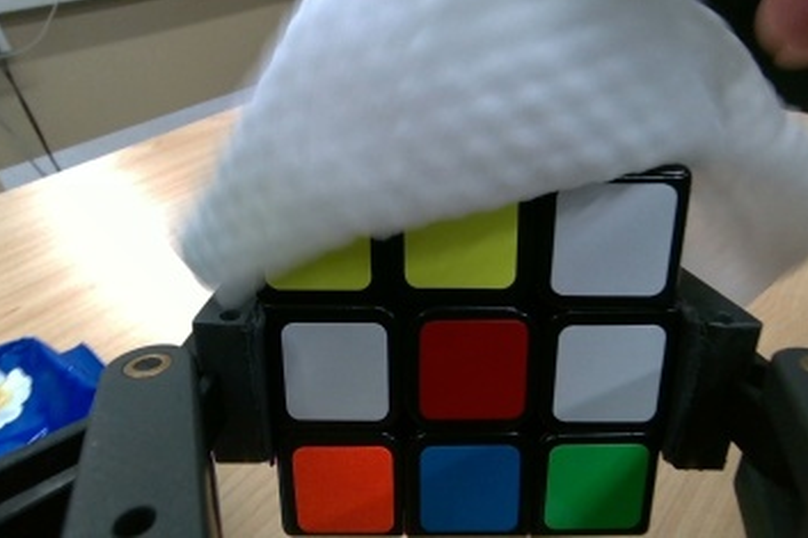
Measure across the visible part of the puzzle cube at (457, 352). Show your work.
Real size ~ 6.2 cm
Edge pixels: (267, 356), (677, 349)
Size in the image = sqrt((677 - 267)**2 + (356 - 349)**2) = 410 px
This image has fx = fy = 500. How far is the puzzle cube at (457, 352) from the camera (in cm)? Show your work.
Depth = focal length * real size / size in the image = 500 * 6.2 / 410 = 7.6 cm
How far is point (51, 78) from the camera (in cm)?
127.8
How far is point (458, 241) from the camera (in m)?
0.073
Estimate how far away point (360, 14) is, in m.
0.080
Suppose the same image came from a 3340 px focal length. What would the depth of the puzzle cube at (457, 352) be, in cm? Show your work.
Depth = focal length * real size / size in the image = 3340 * 6.2 / 410 = 50.5 cm
